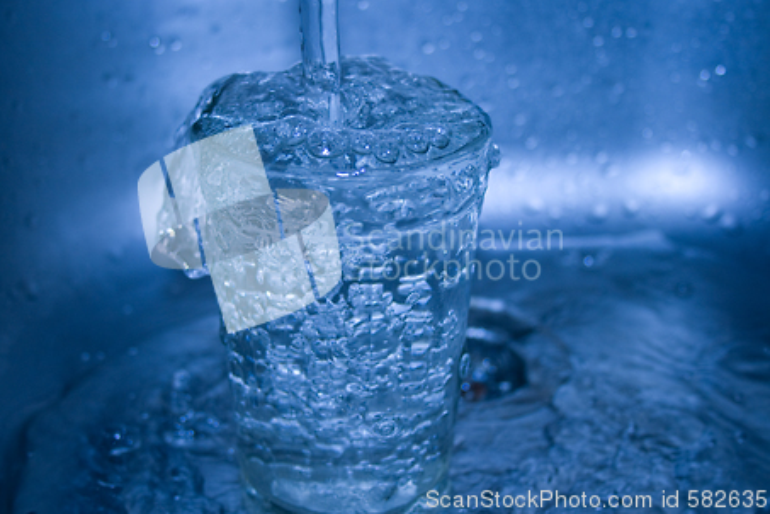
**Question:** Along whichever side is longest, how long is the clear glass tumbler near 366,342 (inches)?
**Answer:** Best guess, 4.5 inches.

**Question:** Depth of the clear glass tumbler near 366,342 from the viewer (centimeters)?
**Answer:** Somewhere near 29.8 centimeters.

